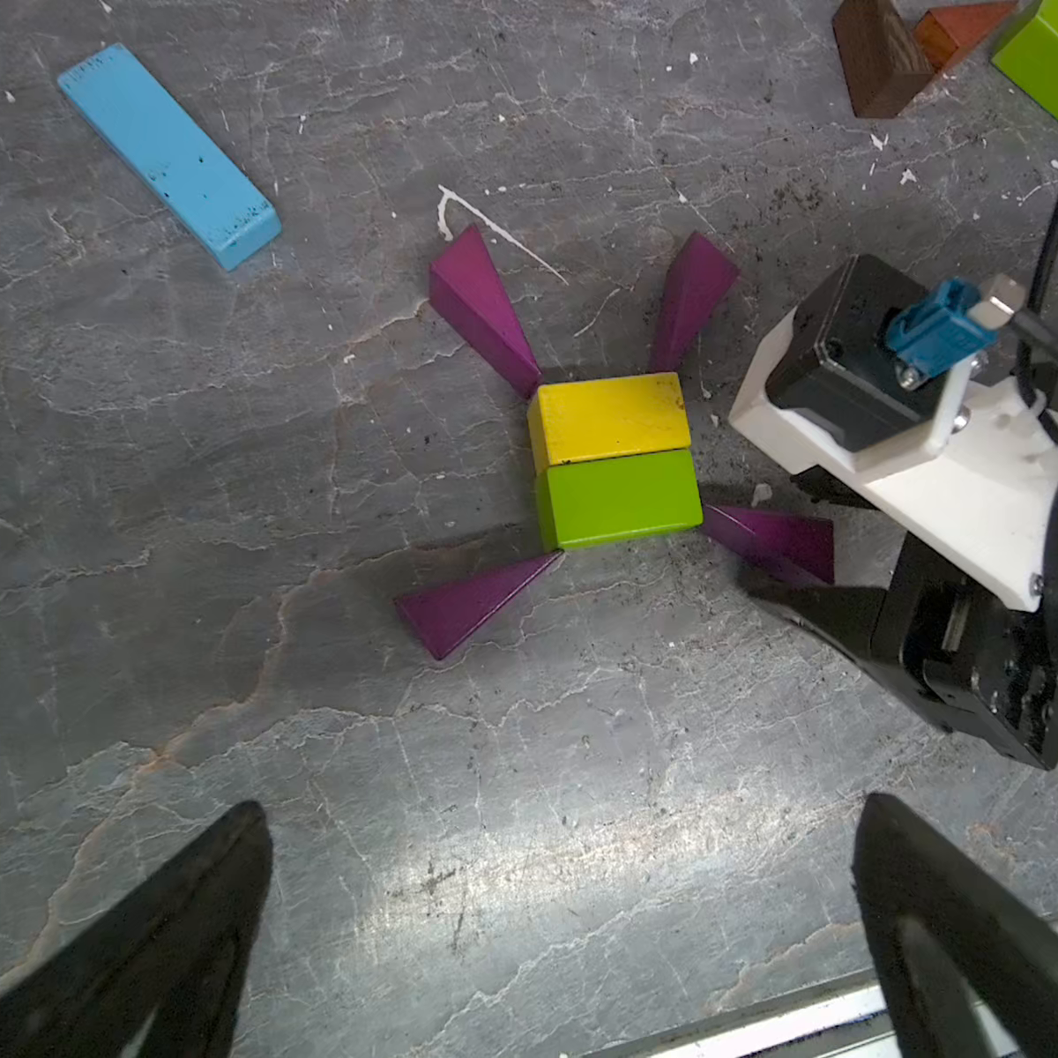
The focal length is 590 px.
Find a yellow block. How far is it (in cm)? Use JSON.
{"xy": [608, 416], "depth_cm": 23.1}
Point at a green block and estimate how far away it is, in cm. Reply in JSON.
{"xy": [603, 501], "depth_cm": 22.4}
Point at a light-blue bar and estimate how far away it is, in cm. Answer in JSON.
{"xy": [133, 112], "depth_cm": 22.5}
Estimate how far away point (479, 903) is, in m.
0.219
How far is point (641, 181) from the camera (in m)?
0.286
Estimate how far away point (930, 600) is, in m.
0.175
